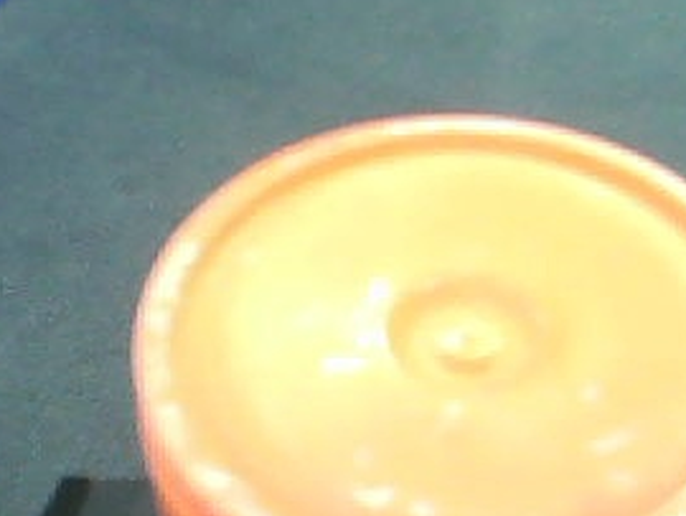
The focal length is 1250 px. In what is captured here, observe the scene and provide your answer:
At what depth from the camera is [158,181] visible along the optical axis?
550mm

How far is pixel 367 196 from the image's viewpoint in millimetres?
95

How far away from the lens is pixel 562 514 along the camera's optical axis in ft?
0.241

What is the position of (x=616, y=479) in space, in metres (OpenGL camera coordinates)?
(0.016, -0.013, -0.075)

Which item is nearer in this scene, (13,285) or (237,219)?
(237,219)

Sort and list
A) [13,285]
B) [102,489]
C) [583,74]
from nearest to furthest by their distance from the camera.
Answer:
1. [102,489]
2. [13,285]
3. [583,74]

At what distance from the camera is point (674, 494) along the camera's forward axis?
0.241 ft

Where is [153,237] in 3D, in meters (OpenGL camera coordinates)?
(-0.077, 0.009, -0.521)

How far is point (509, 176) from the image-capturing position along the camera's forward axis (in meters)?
0.095

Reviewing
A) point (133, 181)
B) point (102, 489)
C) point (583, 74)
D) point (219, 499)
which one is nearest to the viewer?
point (219, 499)

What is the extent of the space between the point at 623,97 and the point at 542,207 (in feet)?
1.684

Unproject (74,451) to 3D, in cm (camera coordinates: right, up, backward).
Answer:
(-9.0, -6.5, -43.7)

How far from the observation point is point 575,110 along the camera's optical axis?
58.1cm

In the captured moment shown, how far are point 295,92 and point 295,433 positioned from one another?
528 mm

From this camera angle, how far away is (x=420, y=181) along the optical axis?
96 millimetres

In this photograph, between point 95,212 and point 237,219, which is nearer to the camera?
point 237,219

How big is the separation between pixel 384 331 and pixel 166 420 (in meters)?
0.016

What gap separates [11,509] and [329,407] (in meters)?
0.361

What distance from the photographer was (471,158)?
0.097 meters

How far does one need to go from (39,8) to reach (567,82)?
0.278 metres

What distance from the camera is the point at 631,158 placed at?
0.311 feet

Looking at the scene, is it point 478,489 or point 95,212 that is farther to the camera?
point 95,212

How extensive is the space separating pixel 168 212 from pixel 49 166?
0.215 ft
